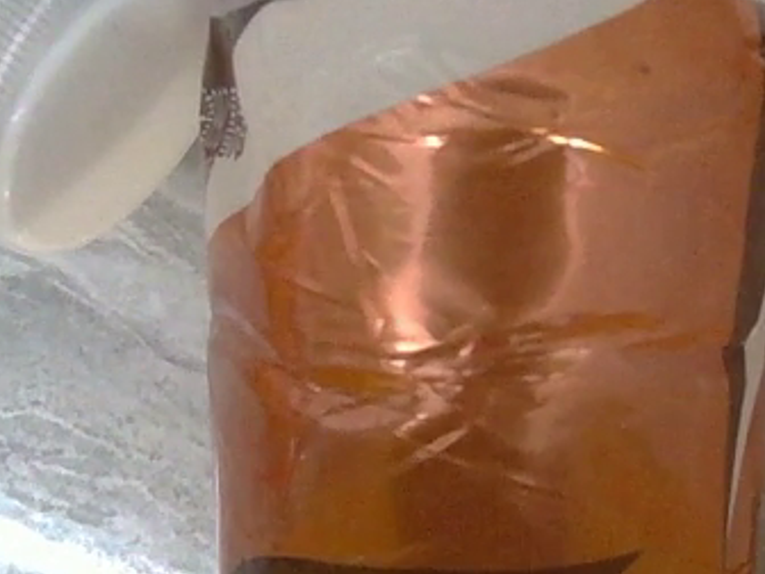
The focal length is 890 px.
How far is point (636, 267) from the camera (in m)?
0.065
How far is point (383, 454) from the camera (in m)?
0.067
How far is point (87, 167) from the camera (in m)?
0.092
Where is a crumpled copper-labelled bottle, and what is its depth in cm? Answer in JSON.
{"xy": [486, 456], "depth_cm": 6.6}
